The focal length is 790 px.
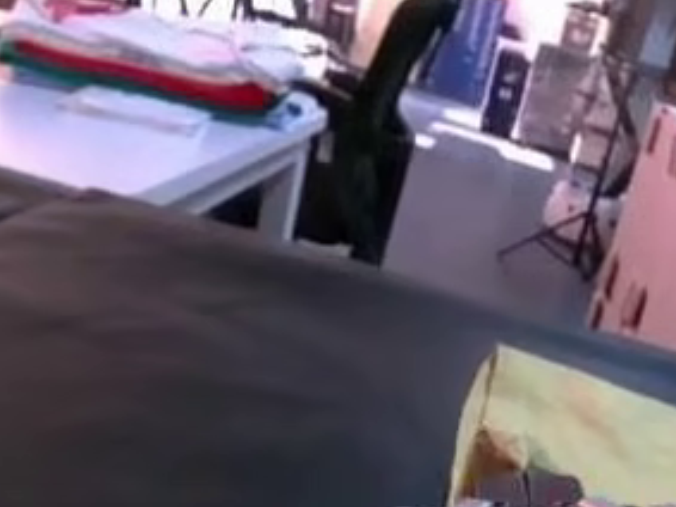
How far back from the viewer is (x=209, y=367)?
386mm

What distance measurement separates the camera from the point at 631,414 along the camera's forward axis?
401mm

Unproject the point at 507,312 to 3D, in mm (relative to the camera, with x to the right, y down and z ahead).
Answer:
(114, 39, 516)

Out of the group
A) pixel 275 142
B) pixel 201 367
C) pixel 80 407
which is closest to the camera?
pixel 80 407

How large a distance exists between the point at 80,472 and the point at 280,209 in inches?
33.19

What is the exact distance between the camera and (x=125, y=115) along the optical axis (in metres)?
0.804

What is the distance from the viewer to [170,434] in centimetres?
33.2

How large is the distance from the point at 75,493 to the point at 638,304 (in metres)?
1.410

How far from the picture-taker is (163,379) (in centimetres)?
36.8

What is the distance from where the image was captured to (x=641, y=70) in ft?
9.325

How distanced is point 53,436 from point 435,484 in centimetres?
14.9

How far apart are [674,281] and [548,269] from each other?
2.118 m

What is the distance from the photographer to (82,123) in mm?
760

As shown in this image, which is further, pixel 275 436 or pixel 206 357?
pixel 206 357

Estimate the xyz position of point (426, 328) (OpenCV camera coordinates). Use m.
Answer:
(0.054, 0.045, 0.469)

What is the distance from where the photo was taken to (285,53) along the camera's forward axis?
946 mm

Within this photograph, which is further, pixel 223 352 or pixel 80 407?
pixel 223 352

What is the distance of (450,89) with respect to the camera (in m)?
7.839

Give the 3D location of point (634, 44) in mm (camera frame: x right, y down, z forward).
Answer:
(1118, -797, 2867)

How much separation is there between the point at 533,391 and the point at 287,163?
0.698m

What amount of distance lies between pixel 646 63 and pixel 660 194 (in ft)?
4.985

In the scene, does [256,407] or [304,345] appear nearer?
[256,407]

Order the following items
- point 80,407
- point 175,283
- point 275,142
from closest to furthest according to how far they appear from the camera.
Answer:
point 80,407, point 175,283, point 275,142
